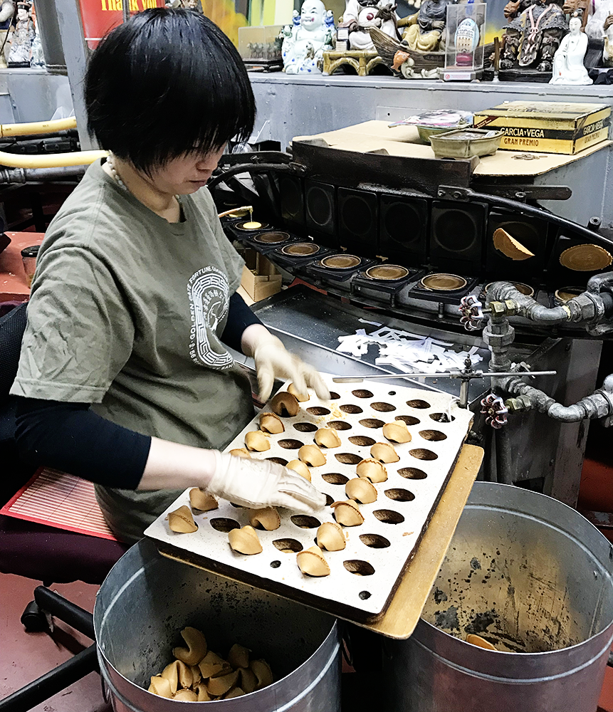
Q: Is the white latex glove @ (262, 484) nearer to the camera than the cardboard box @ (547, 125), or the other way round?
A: white latex glove
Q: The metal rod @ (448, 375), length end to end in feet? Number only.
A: 1.3
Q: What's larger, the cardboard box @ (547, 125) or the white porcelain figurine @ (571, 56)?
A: cardboard box
